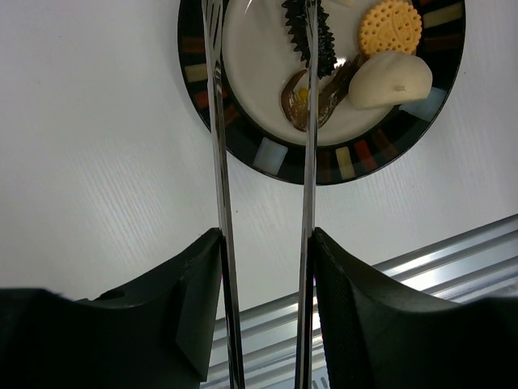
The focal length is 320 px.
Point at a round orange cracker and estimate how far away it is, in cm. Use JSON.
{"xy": [391, 26], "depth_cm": 24.6}
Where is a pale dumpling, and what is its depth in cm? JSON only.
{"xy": [392, 79], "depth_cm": 21.4}
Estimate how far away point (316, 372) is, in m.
0.358
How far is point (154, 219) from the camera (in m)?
0.301
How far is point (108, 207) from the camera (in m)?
0.295
